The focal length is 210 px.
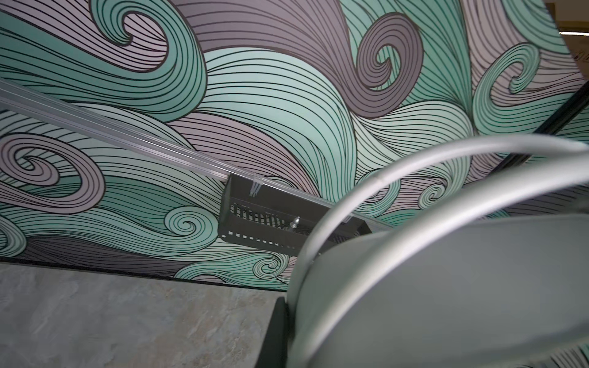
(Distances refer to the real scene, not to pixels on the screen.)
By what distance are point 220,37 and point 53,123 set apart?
11.99 inches

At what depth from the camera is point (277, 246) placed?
41.5cm

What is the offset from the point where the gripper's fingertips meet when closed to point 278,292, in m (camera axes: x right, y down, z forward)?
(-0.042, 0.300, 0.658)

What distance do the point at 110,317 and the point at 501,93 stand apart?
1051mm

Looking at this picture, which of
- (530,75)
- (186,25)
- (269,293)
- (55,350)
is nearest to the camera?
(186,25)

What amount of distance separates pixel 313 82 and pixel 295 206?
0.879 ft

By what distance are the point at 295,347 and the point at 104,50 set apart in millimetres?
461

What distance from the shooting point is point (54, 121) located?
0.34 metres

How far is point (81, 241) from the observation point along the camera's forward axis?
50.5 centimetres

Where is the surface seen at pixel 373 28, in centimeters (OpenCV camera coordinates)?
(15.1, -27.3, 37.4)

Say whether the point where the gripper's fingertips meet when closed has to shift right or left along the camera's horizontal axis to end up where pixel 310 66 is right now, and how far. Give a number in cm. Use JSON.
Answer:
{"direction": "right", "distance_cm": 4.0}

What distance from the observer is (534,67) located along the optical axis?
0.47 metres

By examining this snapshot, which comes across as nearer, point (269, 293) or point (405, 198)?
point (405, 198)

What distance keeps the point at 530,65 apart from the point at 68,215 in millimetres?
1089

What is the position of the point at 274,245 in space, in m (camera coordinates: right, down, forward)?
(-0.031, 0.105, 0.411)

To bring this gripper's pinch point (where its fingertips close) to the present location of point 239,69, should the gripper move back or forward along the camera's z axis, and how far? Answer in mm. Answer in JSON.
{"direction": "forward", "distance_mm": 277}

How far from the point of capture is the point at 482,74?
46.1 cm

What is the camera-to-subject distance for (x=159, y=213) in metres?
0.51

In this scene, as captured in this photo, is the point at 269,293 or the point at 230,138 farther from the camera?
the point at 269,293

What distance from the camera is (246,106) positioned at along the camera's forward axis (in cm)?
40.8

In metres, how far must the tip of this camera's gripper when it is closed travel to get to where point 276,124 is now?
0.39

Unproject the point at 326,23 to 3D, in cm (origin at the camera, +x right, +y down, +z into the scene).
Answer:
(6.3, -26.9, 35.8)

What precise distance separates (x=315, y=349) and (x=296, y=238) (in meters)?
0.35

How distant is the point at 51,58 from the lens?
31.5 centimetres

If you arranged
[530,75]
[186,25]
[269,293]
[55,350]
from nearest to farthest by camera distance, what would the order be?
1. [186,25]
2. [55,350]
3. [530,75]
4. [269,293]

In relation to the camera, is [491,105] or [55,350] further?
[491,105]

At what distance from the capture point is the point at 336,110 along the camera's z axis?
44.6 cm
